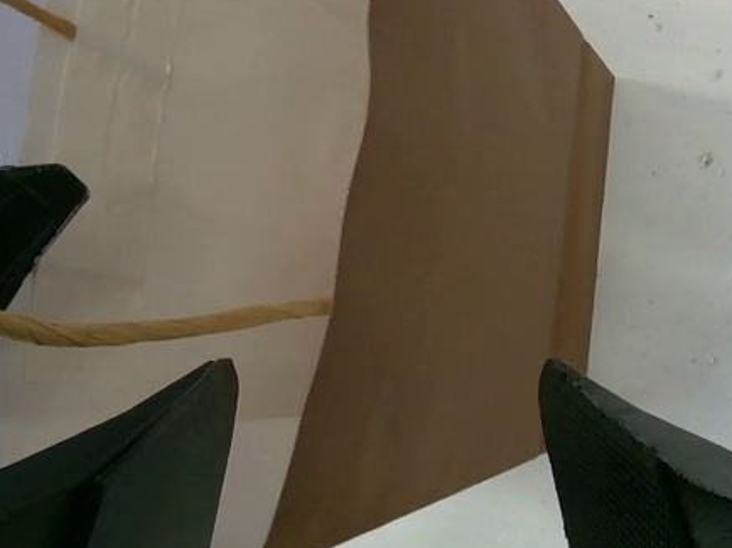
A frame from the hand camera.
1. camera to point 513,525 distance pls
38.4cm.
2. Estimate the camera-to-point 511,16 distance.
22.0cm.
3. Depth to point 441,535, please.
40.9cm.
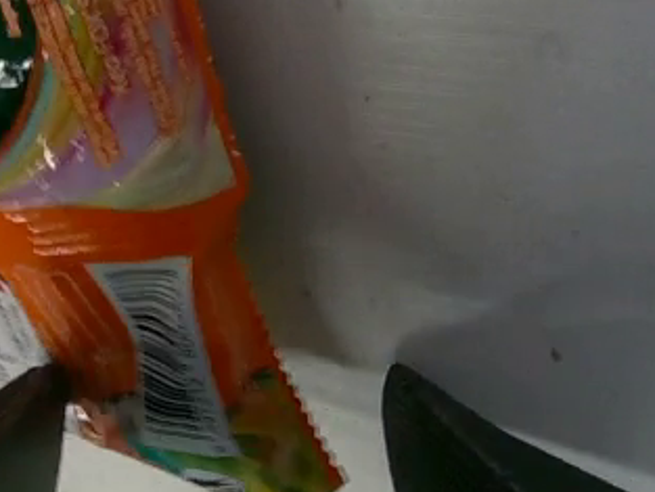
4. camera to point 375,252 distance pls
14.1cm.
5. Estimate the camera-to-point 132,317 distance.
11.9cm.
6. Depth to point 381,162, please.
13.1cm.
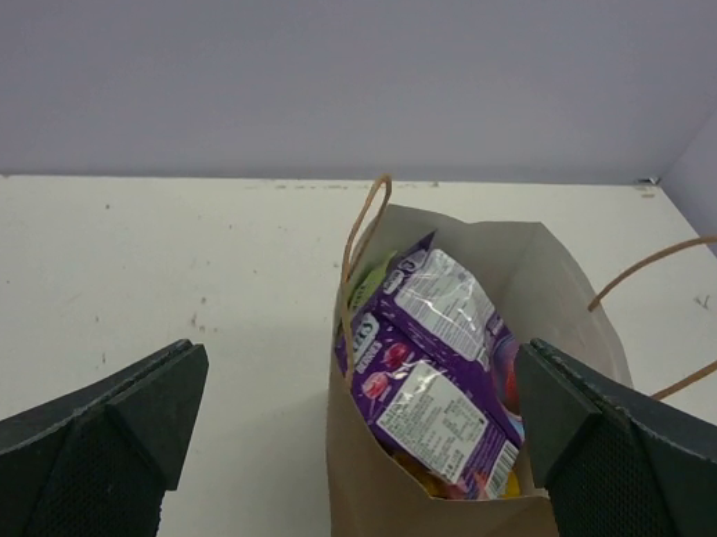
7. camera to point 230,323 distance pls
58.9cm.
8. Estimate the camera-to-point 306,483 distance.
48.9cm.
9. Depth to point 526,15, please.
66.3cm.
